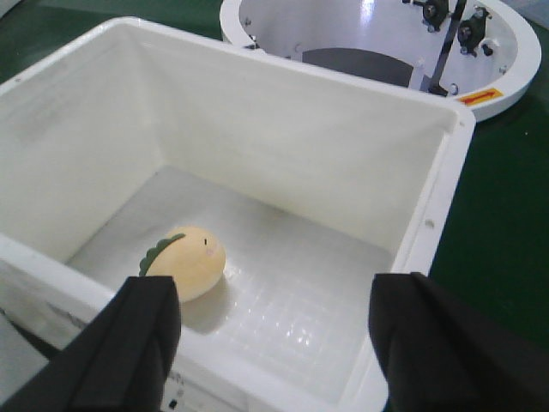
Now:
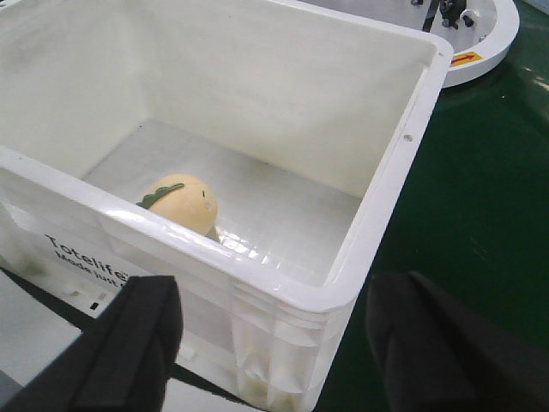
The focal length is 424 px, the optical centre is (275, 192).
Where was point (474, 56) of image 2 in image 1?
[495, 92]
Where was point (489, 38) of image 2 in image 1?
[509, 73]
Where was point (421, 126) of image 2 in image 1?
[444, 210]
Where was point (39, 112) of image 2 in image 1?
[57, 175]
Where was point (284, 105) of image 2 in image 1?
[300, 159]
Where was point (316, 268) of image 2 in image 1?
[335, 328]
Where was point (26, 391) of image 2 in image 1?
on the gripper
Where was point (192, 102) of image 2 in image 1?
[207, 153]
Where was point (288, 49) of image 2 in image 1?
[303, 109]
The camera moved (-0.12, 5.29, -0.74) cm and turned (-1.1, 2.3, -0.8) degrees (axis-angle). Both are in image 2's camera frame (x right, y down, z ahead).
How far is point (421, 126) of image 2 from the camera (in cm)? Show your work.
Same point in image 1: (444, 210)
Lens distortion: small
Without the rotation = (444, 210) rotated by (1.1, -2.3, 0.8) degrees = (424, 204)
Disparity in y = 204 - 126 = 78 px
Pixels from centre = 204 - 192 = 12 px
Depth = (focal length · move down - pixels from centre · move ahead) / disparity = (424 · 5.29 - 12 · (-0.74)) / 78 = (2242.96 - (-8.88)) / 78 = 2251.84 / 78 = 28.9 cm
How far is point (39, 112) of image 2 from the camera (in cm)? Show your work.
Same point in image 1: (57, 175)
Lens distortion: small
Without the rotation = (57, 175) rotated by (1.1, -2.3, 0.8) degrees = (35, 163)
Disparity in y = 163 - 112 = 51 px
Pixels from centre = 163 - 192 = -29 px
Depth = (focal length · move down - pixels from centre · move ahead) / disparity = (424 · 5.29 - (-29) · (-0.74)) / 51 = (2242.96 - 21.46) / 51 = 2221.5 / 51 = 43.6 cm
